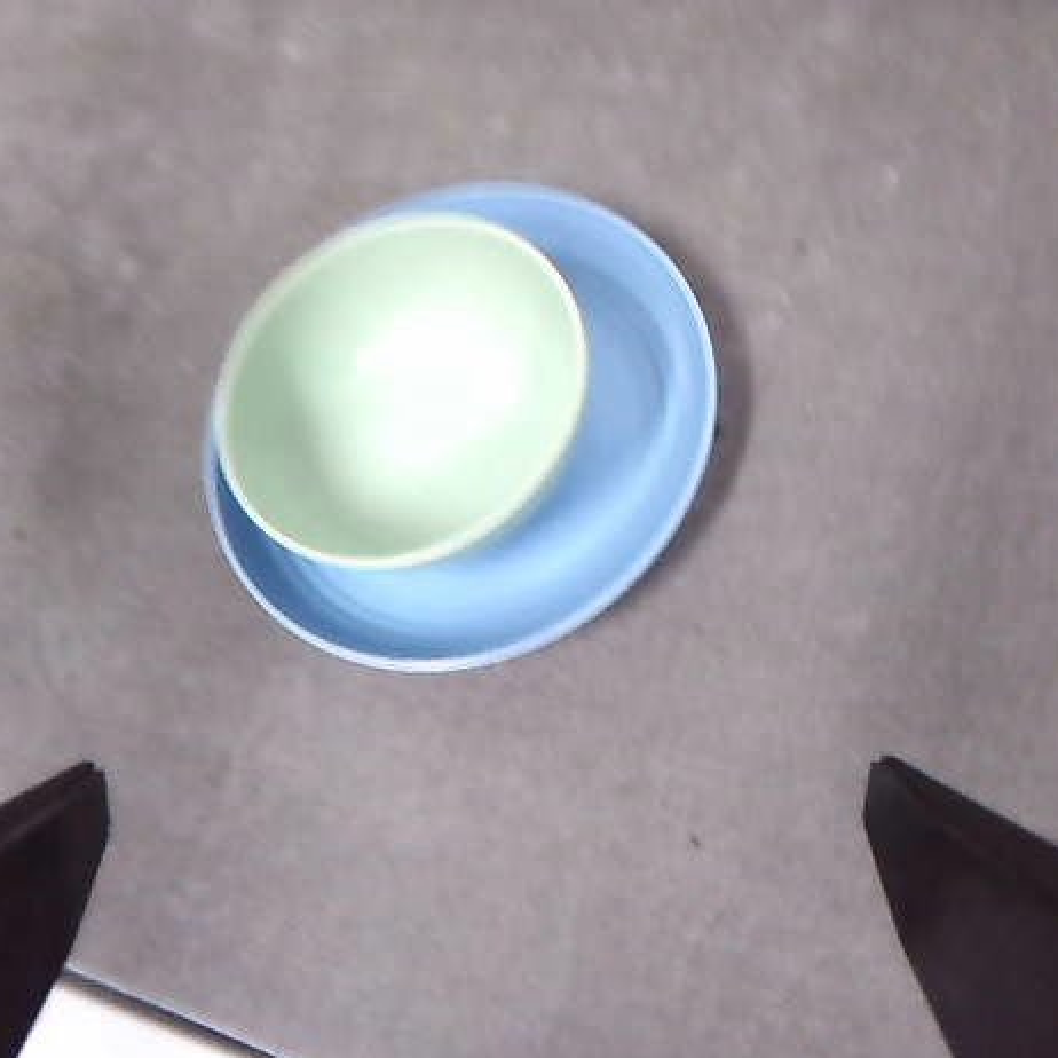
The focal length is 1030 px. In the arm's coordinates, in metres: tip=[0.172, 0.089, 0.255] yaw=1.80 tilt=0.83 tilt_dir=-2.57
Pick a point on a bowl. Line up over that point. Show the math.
Bowl: pixel (399, 390)
Going straight down, the gripper lands at: (735, 916)
Error right in the picture: about -0.114 m
Error up in the picture: about 0.200 m
Picture right, in the arm's axes = (cos(yaw), sin(yaw)) = (cos(1.80), sin(1.80)) = (-0.227, 0.974)
Picture up, in the arm's axes = (-sin(yaw), cos(yaw)) = (-0.974, -0.227)
Move = error right * picture right + error up * picture up = -0.114 * (-0.227, 0.974) + 0.200 * (-0.974, -0.227) = (-0.169, -0.156) m
Target = tip + move = (0.172, 0.089) + (-0.169, -0.156) = (0.003, -0.067) m
Length of the move = sqrt((-0.169)^2 + (-0.156)^2) = 0.230 m
Lined up already (within 0.02 m)? 0.230 >= 0.02, so no
